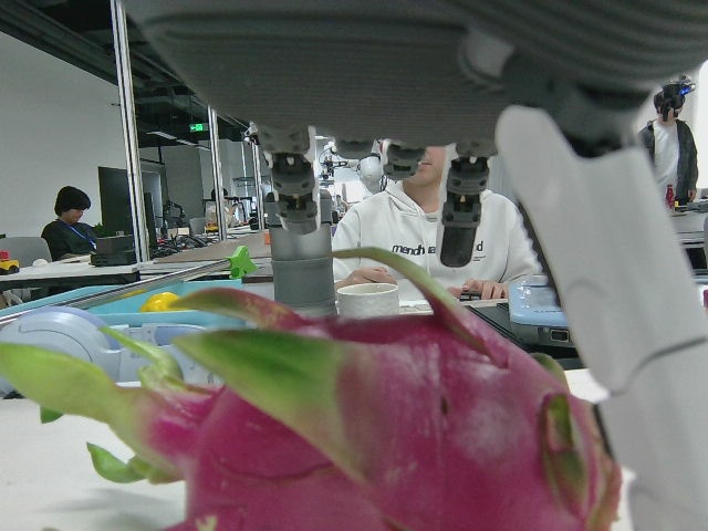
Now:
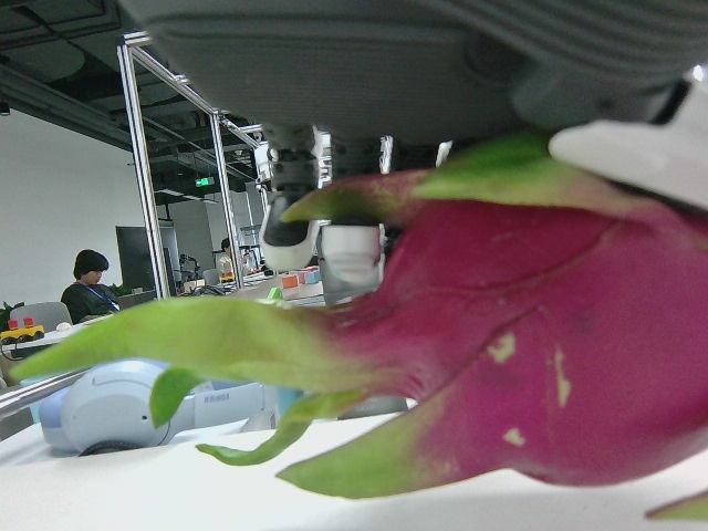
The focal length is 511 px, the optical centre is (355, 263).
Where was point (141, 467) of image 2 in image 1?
hidden
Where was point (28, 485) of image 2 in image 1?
out of view
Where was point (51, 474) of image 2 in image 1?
out of view
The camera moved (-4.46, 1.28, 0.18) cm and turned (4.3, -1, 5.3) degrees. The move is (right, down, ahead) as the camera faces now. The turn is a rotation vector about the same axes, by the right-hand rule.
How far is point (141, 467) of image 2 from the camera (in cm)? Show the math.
In image 1: hidden, so can't triangulate
Depth by eye ≈ 36.2 cm
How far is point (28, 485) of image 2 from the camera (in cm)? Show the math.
In image 1: out of view, so can't triangulate
Depth by eye ≈ 36.1 cm
